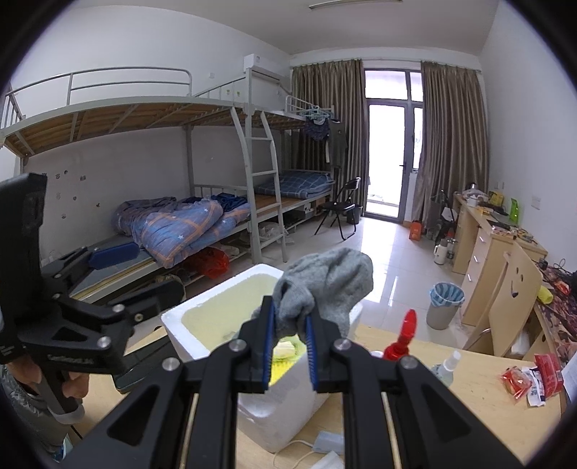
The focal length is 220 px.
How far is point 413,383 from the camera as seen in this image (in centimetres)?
5.3

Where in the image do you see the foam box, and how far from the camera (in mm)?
(180, 327), 207 mm

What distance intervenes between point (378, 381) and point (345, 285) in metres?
0.077

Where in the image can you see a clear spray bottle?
[447,366]

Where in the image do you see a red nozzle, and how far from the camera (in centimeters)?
[399, 343], 16.5 centimeters

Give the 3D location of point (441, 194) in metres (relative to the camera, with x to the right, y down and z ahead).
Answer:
(2.127, -0.712, 2.495)

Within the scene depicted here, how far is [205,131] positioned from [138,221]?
1538 mm

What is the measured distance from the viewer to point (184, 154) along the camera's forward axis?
2166 millimetres

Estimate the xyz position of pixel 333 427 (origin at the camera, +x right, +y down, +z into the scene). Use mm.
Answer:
(62, 255, 227)

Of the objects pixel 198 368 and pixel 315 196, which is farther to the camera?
pixel 315 196

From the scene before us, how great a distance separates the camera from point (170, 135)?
1.950 metres

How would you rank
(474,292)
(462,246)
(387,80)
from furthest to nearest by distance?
1. (387,80)
2. (462,246)
3. (474,292)

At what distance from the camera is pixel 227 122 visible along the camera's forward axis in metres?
2.280

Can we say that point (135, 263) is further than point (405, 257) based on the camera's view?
No

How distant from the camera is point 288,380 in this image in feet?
0.510

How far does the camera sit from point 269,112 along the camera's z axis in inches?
71.59

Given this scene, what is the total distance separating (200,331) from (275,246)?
2267 mm

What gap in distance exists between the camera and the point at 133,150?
1.646m

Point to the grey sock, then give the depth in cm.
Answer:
(325, 285), 12.7 cm

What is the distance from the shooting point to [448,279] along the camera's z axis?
1793 mm

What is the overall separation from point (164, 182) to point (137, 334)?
159.6 centimetres
